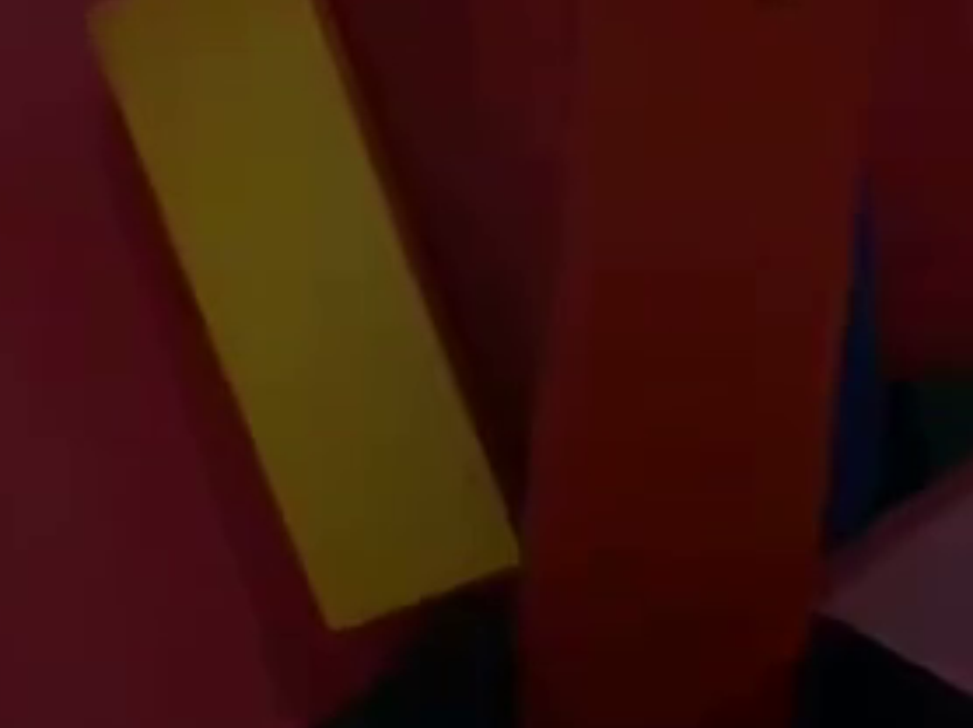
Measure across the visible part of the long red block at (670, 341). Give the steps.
Physical span ≈ 2.3 cm
Edge pixels: (551, 329), (833, 359)
Span in pixels = √((833 − 551)² + (359 − 329)²) = 284 px
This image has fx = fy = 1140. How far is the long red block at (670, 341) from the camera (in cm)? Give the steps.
Distance = focal length × physical span / span in pixels = 1140 × 2.3 / 284 = 9.2 cm
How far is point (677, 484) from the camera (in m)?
0.09
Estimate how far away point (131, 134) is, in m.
0.14
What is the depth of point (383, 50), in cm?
13.0
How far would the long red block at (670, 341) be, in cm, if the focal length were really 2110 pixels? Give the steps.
Distance = focal length × physical span / span in pixels = 2110 × 2.3 / 284 = 17.1 cm
